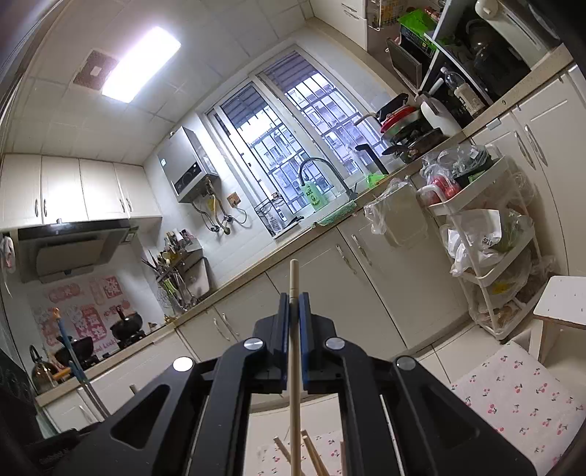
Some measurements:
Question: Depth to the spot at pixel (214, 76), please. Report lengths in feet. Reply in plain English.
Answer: 5 feet or so.

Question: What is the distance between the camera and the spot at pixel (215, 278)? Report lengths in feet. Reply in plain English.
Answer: Close to 6 feet.

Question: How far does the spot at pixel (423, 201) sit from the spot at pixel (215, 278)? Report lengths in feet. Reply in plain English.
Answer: It comes to 5 feet.

